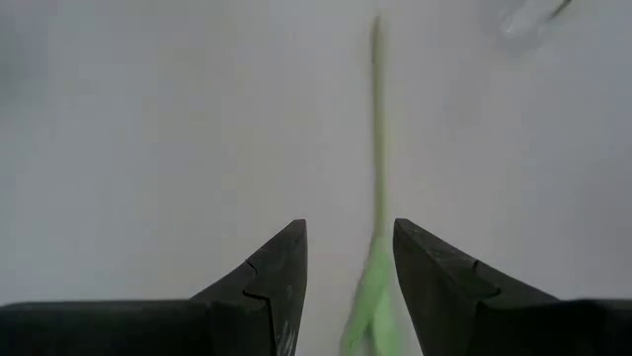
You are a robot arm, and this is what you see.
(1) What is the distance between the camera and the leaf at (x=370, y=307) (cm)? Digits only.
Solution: 23.5
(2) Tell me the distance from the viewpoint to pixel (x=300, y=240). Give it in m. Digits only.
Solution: 0.087
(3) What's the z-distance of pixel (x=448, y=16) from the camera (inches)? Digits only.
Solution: 11.3
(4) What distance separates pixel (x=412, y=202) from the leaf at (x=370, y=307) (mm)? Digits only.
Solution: 87
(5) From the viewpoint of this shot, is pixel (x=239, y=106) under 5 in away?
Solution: no
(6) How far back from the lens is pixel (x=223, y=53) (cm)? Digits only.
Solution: 25.5
